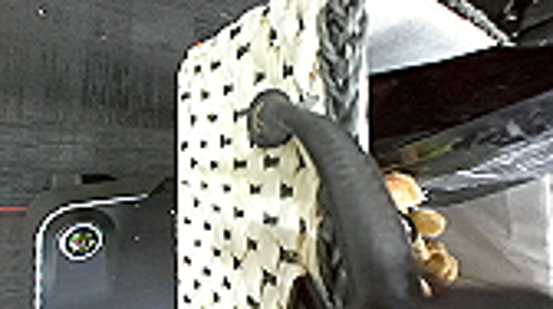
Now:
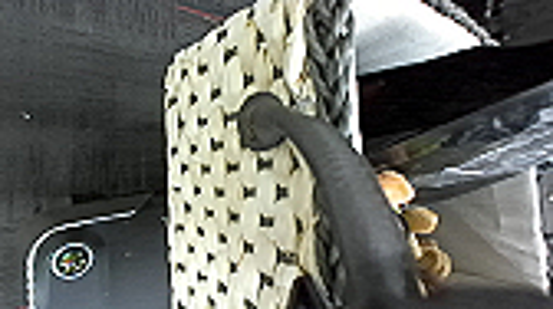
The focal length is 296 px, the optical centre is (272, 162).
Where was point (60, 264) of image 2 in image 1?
[69, 244]
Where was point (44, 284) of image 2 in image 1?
[51, 262]
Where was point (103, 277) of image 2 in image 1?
[111, 261]
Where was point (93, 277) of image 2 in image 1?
[101, 260]
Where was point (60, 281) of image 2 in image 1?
[68, 261]
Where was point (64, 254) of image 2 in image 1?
[73, 234]
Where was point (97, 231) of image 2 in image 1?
[107, 213]
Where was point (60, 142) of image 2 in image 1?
[73, 123]
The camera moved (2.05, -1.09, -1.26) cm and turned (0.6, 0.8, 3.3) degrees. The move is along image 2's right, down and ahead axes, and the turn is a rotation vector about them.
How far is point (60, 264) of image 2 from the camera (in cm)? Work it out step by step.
Same point in image 1: (69, 244)
Lens distortion: small
Corrected for the turn = (69, 244) rotated by (-0.6, -0.8, -3.3) degrees = (67, 260)
Disparity in x = 67 - 60 = 7 px, too small to triangulate
Depth by eye ≈ 44.6 cm
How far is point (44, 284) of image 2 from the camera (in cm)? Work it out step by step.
Same point in image 1: (51, 262)
Lens distortion: small
Corrected for the turn = (51, 262) rotated by (-0.6, -0.8, -3.3) degrees = (50, 279)
Disparity in x = 50 - 44 = 6 px, too small to triangulate
Depth by eye ≈ 43.2 cm
